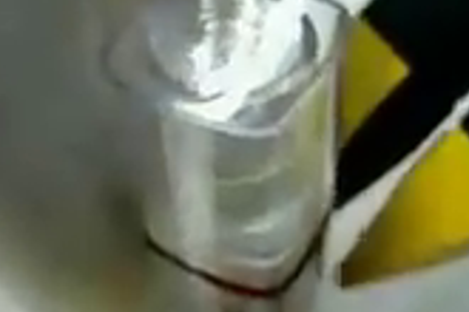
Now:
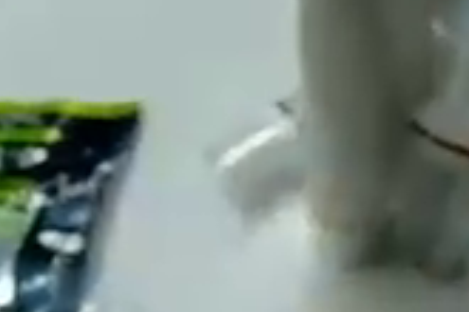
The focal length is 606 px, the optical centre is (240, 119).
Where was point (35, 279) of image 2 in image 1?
out of view
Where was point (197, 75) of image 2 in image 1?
out of view
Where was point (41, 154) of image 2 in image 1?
out of view
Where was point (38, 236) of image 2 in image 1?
out of view
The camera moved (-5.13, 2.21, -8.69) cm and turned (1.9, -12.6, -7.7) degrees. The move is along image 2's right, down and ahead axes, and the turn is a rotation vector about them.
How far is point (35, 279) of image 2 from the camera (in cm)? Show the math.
In image 1: out of view, so can't triangulate
Depth ≈ 25.1 cm
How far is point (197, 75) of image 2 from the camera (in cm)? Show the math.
In image 1: out of view, so can't triangulate
Depth ≈ 34.1 cm
